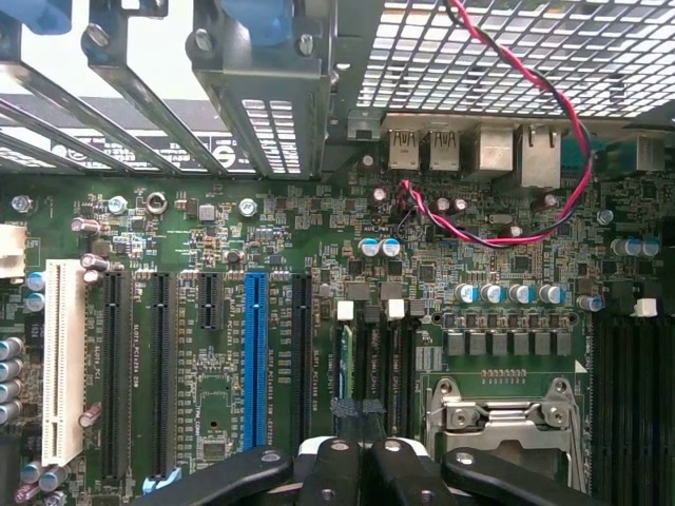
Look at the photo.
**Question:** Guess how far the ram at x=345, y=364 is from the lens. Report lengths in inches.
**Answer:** 7.4

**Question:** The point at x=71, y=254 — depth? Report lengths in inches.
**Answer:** 7.4

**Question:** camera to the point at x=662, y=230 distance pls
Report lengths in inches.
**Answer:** 8.1

